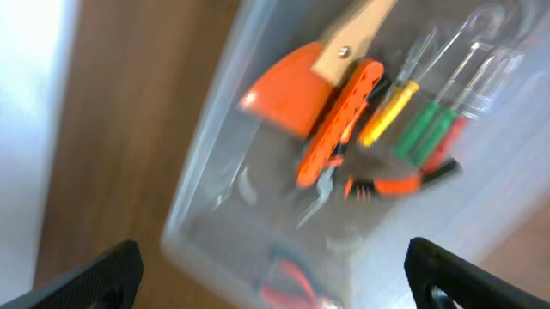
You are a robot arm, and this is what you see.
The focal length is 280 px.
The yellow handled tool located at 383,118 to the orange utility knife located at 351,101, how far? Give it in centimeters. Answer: 3.6
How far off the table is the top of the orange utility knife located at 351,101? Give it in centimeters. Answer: 3.8
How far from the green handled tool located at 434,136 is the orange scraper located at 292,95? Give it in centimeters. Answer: 13.9
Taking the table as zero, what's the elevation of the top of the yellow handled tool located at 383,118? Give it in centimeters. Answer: 2.2
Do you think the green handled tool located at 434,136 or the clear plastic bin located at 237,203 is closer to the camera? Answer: green handled tool
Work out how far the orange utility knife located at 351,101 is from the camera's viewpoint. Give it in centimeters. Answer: 24.1
